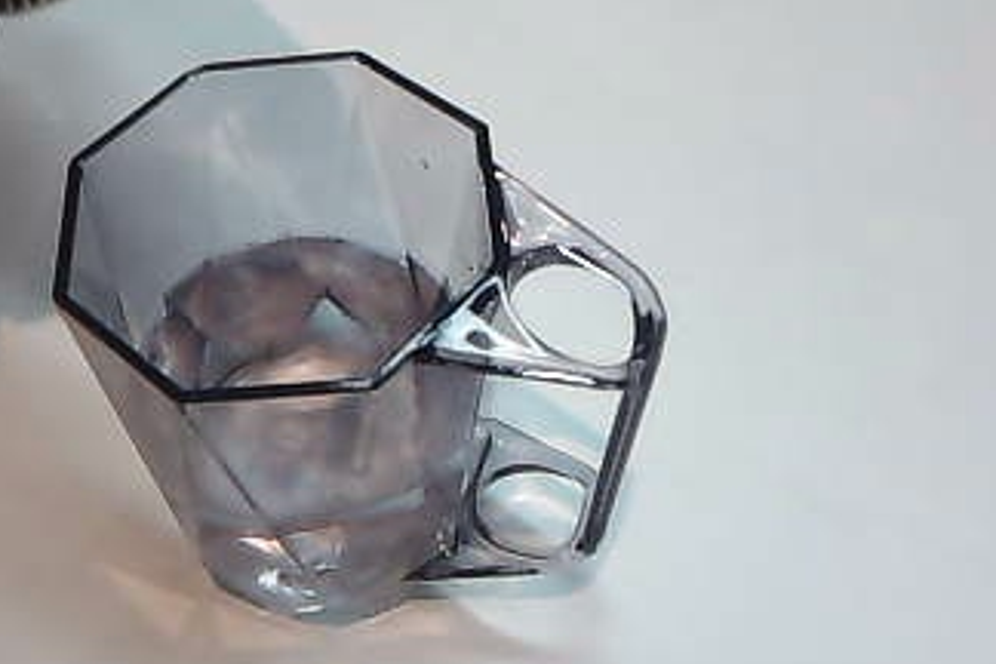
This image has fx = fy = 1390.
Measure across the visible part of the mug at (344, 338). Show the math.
True size ≈ 8.9 cm
Edge pixels: (141, 456), (562, 214)
Size in the image = sqrt((562 - 141)^2 + (456 - 214)^2) = 486 px
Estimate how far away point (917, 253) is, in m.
0.348
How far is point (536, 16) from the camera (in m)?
0.415
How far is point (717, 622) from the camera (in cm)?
29.4
